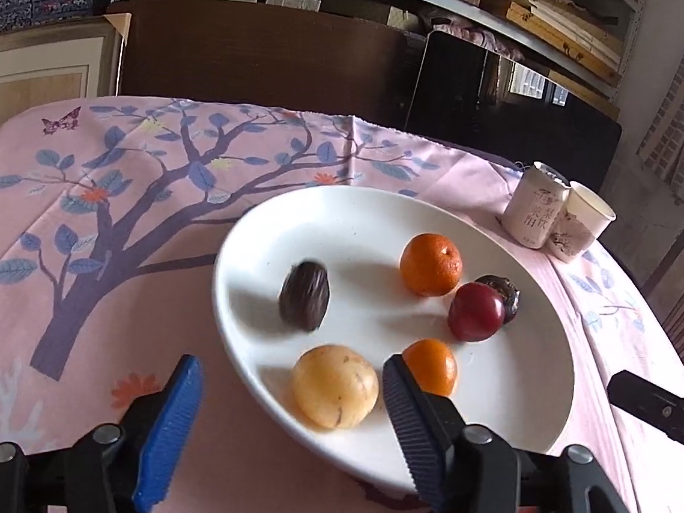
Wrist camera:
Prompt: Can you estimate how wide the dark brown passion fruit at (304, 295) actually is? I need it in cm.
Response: 2.9 centimeters.

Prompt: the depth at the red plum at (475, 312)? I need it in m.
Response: 0.218 meters.

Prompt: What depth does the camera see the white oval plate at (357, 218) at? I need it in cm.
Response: 30.9 centimeters.

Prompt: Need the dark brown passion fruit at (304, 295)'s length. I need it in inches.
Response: 1.6 inches.

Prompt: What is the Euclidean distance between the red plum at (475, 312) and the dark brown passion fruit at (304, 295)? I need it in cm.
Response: 11.4 centimeters.

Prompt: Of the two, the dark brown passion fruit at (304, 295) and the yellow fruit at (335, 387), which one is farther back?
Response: The dark brown passion fruit.

